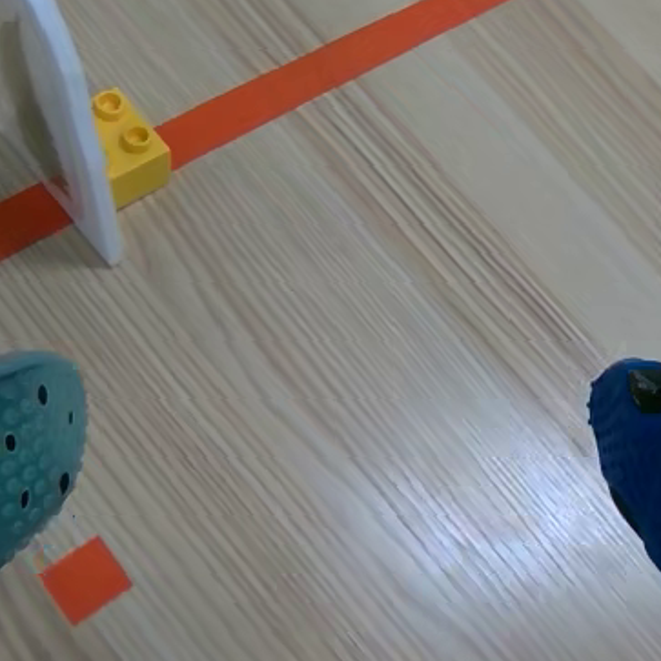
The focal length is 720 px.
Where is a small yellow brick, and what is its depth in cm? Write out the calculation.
Position in the image: (135, 152)
Edge pixels: (121, 92), (145, 193)
Size in pixels = √((145 − 121)² + (193 − 92)²) = 104 px
Real size ≈ 3.5 cm
Distance from the camera = focal length × real size ÷ size in pixels = 720 × 3.5 ÷ 104 = 24.2 cm
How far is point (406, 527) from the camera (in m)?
0.242
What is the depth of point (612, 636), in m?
0.245
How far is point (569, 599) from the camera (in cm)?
24.6
